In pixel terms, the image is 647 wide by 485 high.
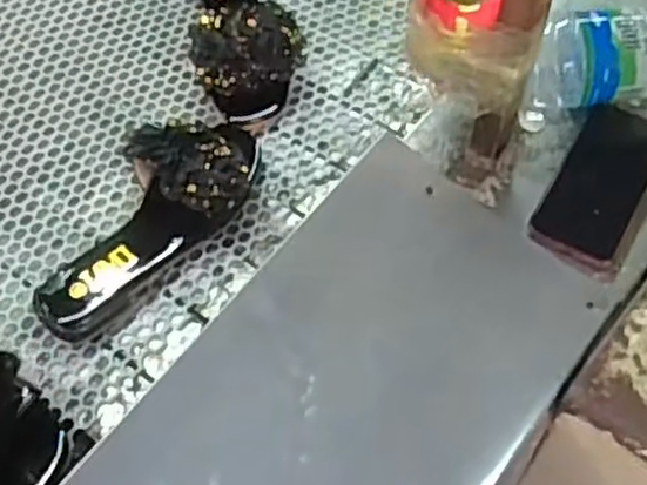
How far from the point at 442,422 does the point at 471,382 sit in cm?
4.1

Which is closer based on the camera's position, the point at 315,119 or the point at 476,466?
the point at 476,466

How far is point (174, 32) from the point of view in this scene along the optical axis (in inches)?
34.26

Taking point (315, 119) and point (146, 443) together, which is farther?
point (315, 119)

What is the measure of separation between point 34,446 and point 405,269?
1.063 feet

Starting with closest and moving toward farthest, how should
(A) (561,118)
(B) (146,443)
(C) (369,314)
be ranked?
(B) (146,443) < (C) (369,314) < (A) (561,118)

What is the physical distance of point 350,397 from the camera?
622 mm

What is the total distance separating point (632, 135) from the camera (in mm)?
747

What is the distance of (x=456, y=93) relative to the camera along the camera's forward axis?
67.7cm

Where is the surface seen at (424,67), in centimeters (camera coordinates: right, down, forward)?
(8.2, -14.2, 66.5)

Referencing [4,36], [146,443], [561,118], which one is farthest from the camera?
[4,36]

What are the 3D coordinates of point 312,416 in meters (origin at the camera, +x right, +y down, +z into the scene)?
(-0.008, 0.130, 0.612)

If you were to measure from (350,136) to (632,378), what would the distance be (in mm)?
343

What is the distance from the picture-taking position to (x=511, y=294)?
26.64 inches

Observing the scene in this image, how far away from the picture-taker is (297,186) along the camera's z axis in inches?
30.01

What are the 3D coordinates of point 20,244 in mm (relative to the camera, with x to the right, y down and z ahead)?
(-270, 2, 742)

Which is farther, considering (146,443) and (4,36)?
(4,36)

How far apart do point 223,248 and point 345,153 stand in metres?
0.152

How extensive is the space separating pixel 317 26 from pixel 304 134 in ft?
0.457

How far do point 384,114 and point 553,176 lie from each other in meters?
0.178

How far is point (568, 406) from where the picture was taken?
2.024ft

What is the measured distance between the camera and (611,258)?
0.684m

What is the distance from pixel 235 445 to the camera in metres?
0.596
